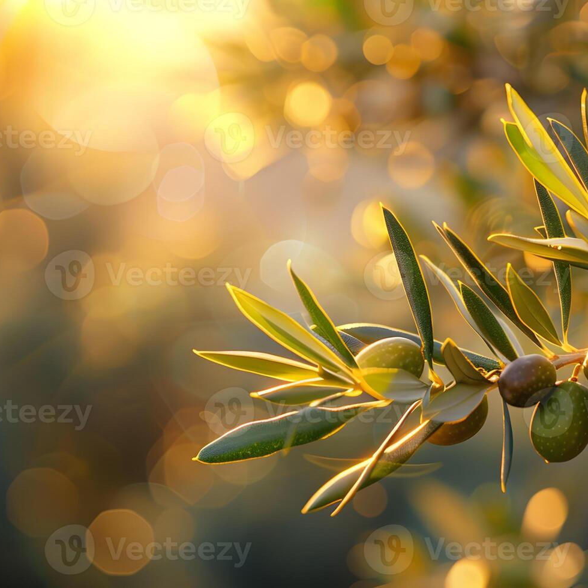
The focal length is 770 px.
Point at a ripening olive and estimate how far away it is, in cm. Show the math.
Position in the image: (563, 422)
Edges: (546, 460), (580, 384)
Size in pixels = √((580 − 546)² + (460 − 384)²) = 83 px
Real size ≈ 2.2 cm
Distance from the camera = focal length × real size / size in pixels = 770 × 2.2 / 83 = 20.4 cm
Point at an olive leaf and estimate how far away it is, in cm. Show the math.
Position in the image: (281, 432)
Edges: (197, 457), (380, 404)
Size in pixels = √((380 − 197)² + (457 − 404)²) = 191 px
Real size ≈ 5.0 cm
Distance from the camera = focal length × real size / size in pixels = 770 × 5.0 / 191 = 20.2 cm
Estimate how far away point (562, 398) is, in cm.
20.2
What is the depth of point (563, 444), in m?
0.202
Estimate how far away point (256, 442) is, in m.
0.203
